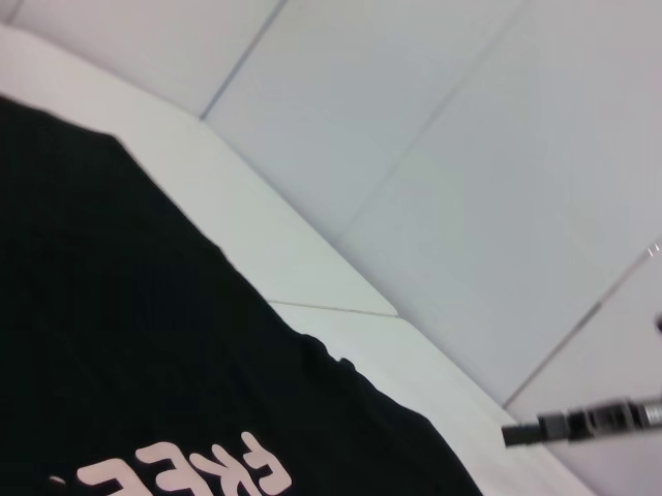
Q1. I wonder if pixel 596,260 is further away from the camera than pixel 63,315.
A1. yes

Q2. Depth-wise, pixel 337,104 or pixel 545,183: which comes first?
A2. pixel 545,183

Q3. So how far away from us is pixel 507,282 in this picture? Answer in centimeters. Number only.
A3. 90.4

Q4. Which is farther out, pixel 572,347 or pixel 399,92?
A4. pixel 399,92

